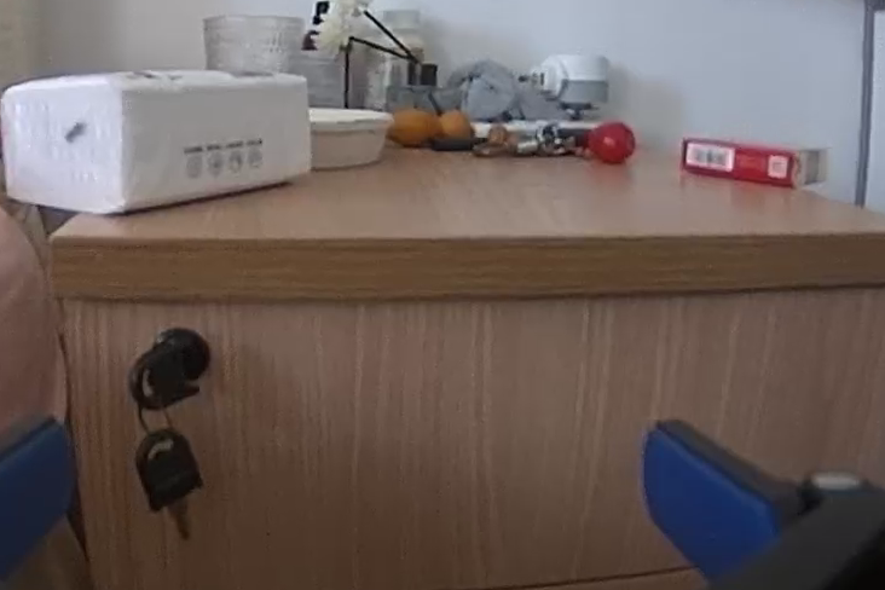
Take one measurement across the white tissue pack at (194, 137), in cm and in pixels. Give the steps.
True span ≈ 15.7 cm
Edges: (2, 150), (309, 130)
Span in the image = √((309 - 2)² + (150 - 130)²) = 308 px
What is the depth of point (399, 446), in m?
0.366
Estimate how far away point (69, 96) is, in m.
0.375
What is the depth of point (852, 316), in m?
0.376
